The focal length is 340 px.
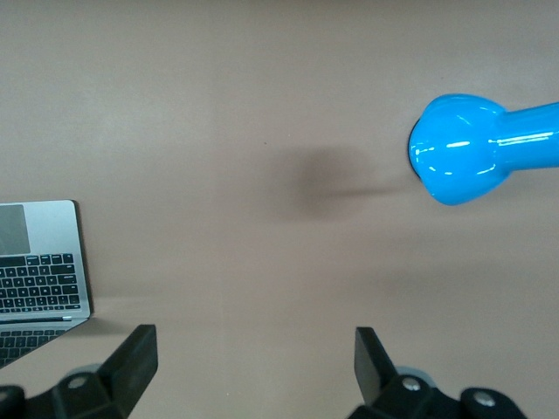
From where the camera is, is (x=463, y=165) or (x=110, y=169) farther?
(x=110, y=169)

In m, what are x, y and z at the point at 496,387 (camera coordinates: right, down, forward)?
(0.409, 0.336, 0.637)

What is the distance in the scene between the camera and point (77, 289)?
0.585m

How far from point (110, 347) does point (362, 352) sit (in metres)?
0.617

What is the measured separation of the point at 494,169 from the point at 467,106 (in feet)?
0.215

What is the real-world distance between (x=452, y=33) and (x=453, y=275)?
40.9 centimetres

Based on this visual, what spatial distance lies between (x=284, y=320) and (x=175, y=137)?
14.58 inches

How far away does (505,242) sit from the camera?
0.596 meters

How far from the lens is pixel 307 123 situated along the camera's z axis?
559mm

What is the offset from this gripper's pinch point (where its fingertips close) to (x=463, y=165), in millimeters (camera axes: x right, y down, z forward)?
(185, -103, 158)

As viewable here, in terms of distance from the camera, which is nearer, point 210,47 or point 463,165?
point 463,165

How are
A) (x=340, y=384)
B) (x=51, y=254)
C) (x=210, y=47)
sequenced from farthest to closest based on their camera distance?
(x=340, y=384), (x=51, y=254), (x=210, y=47)

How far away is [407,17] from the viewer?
0.537 meters

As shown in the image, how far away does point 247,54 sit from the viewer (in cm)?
54.1

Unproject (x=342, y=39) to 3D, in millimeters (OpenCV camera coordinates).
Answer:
(98, -276, 541)

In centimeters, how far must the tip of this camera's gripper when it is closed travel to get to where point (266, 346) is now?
49.0

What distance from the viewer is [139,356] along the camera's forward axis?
0.428ft

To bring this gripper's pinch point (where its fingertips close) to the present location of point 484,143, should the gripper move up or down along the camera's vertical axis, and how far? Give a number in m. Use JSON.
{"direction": "up", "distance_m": 0.121}

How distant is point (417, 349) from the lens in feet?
2.043

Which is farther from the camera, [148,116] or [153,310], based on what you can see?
[153,310]

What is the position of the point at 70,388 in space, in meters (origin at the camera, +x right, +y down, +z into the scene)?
(-0.063, 0.053, 0.100)

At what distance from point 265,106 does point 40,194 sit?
40.8 cm

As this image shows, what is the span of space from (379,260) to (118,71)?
0.540 meters

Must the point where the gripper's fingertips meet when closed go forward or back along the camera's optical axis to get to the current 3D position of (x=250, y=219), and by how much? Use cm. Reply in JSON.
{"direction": "forward", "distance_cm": 41.7}

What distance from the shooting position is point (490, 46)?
0.546 m

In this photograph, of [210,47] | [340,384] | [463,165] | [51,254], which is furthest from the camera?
[340,384]

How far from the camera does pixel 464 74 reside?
552 millimetres
